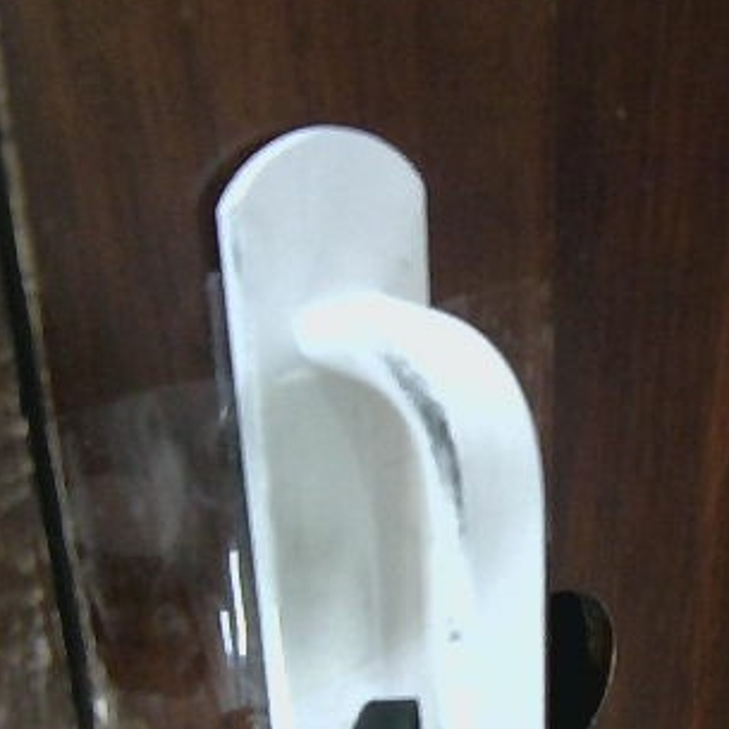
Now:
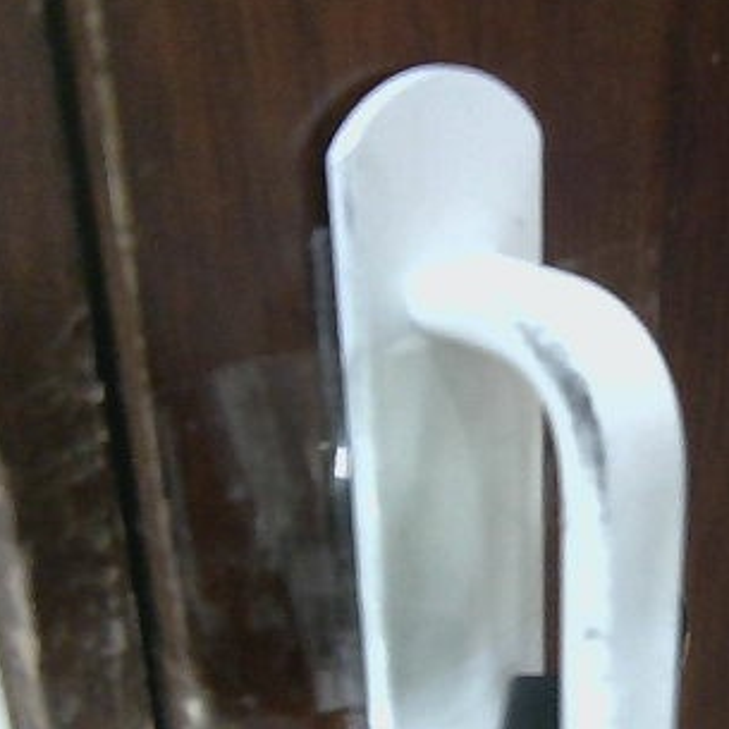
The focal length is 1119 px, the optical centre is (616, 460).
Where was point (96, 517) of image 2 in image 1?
[22, 542]
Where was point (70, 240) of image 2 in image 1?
out of view
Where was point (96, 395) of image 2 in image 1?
[21, 430]
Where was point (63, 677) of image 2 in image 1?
out of view
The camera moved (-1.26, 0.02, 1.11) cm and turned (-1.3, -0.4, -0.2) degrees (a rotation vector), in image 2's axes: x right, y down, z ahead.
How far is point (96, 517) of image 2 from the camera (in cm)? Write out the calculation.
In image 1: (22, 542)
Lens distortion: small
Without the rotation = (22, 542) rotated by (1.3, 0.4, 0.2) degrees = (33, 514)
Disparity in x = 33 - 96 = -63 px
Pixels from centre = 33 - 616 = -583 px
Depth = (focal length * move right - pixels from centre * move ahead) / disparity = (1119 * (-1.26) - (-583) * 1.11) / (-63) = (-1409.94 - (-647.13)) / (-63) = -762.81 / (-63) = 12.1 cm
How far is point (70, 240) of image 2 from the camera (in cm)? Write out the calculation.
In image 1: out of view, so can't triangulate
Estimated depth ~ 10.6 cm
